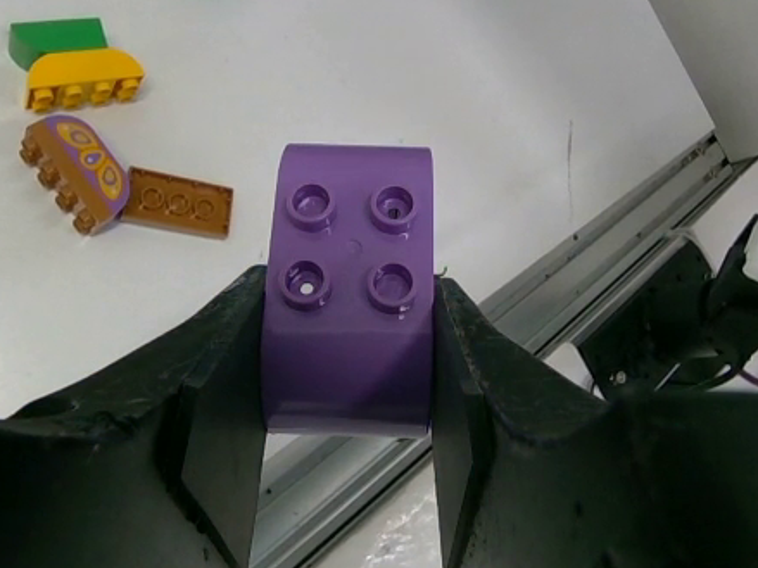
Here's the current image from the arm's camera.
After the yellow lego at pixel 69,80 and the purple lego at pixel 349,266 trade places, the purple lego at pixel 349,266 ends up on which side of where it started in the image, right or left?
1: right 2: left
2: left
A vertical line starts at the photo's centre and slides sideways. To cross the yellow lego at pixel 69,80 before reaching a side edge, which way should it slide, left or right?
1: right 2: left
2: left
Would the purple lego at pixel 349,266 need a longer hook than the yellow lego at pixel 69,80 to pull it in to the camera?
1: yes 2: no
2: no
